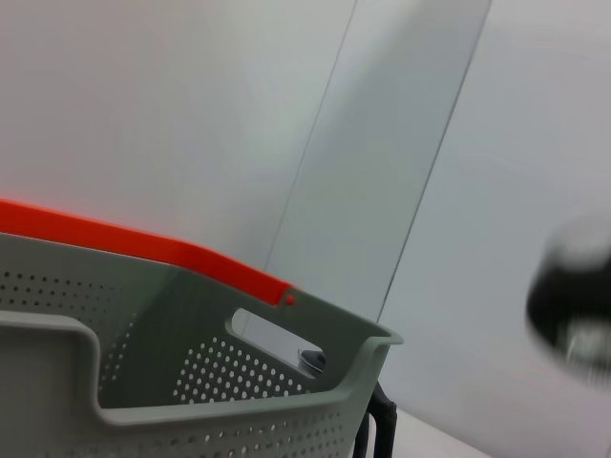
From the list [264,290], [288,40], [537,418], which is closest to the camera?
[264,290]

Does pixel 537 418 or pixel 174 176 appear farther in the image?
pixel 537 418

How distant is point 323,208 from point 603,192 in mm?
431

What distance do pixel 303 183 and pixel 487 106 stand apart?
39.8 cm

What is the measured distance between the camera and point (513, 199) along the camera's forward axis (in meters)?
0.918

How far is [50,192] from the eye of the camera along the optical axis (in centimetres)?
46.0

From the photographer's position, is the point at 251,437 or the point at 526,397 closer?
the point at 251,437

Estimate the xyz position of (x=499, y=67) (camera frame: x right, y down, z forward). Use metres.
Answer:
(0.320, -0.264, 0.936)

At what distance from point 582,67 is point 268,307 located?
0.668 metres

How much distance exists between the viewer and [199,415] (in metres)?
0.260

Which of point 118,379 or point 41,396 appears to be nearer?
point 41,396

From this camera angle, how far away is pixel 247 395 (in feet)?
1.644

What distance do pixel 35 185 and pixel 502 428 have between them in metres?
0.769

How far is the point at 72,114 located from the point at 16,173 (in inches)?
2.45

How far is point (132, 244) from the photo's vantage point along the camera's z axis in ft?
1.677

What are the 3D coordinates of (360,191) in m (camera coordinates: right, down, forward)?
(0.088, -0.059, 0.829)

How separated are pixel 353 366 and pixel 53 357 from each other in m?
0.218

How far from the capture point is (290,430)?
0.330 meters

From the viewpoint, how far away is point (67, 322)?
200mm

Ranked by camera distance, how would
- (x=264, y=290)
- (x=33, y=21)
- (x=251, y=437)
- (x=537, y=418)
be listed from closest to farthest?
(x=251, y=437), (x=33, y=21), (x=264, y=290), (x=537, y=418)

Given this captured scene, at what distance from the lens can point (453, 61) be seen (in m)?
0.946

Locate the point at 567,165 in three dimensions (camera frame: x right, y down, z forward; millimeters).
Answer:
(407, -102, 890)

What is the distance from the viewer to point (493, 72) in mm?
940
